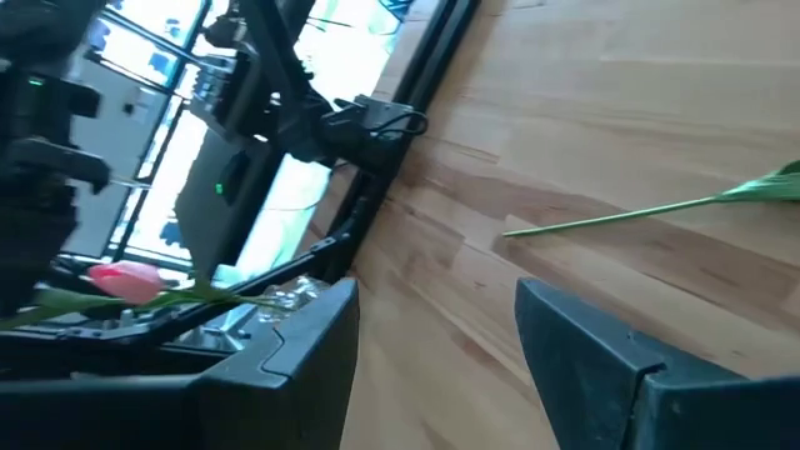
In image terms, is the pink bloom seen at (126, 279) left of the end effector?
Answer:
yes
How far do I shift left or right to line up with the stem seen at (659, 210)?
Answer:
19.1 cm right
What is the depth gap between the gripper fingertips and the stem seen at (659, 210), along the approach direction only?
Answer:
21.2 cm
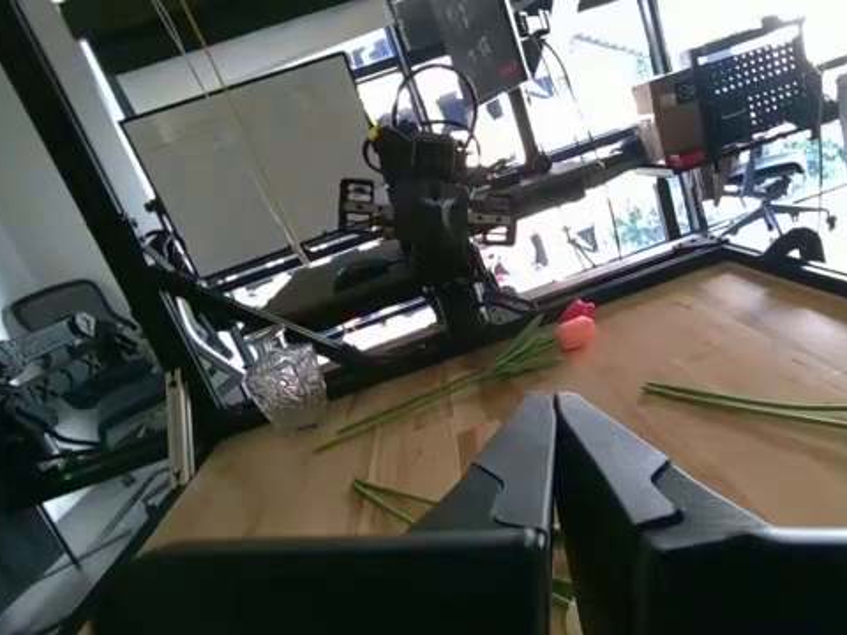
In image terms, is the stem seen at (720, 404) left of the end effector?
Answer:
no
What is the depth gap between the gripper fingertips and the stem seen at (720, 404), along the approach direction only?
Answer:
30.9 cm
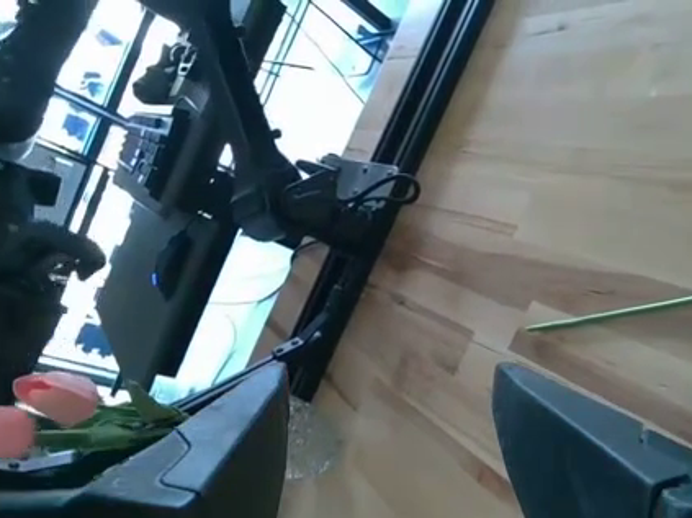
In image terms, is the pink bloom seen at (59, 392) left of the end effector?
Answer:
yes
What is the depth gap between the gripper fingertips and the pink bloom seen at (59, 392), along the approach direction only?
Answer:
17.5 cm
